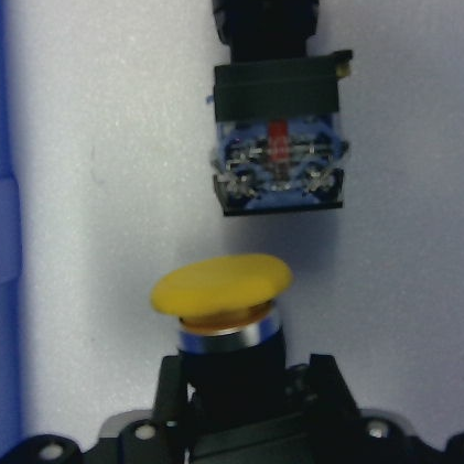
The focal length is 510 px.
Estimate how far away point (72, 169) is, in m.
0.170
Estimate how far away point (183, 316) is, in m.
0.135
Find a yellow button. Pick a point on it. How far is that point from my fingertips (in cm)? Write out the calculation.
Where the fingertips would meet: pixel (255, 384), depth ≈ 16.0 cm
Yellow button: pixel (224, 284), depth ≈ 13.5 cm
Ahead = object depth - fingertip depth = 13.5 - 16.0 = -2.5 cm
Right of the fingertips ≈ -1.0 cm
Down from the fingertips ≈ -3.5 cm
Total distance = √(ahead² + right² + down²) = √((-2.5)² + (-1.0)² + (-3.5)²) = 4.4 cm
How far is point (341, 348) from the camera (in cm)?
17.2
